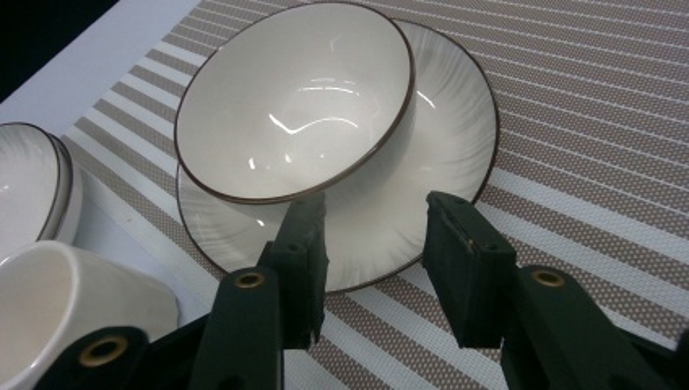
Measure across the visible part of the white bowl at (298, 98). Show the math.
Real span ≈ 11.0 cm
Edge pixels: (179, 160), (408, 46)
Span in the image = √((408 − 179)² + (160 − 46)²) = 256 px
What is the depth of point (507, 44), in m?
0.232
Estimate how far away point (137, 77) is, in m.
0.326
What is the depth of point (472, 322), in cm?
7.5
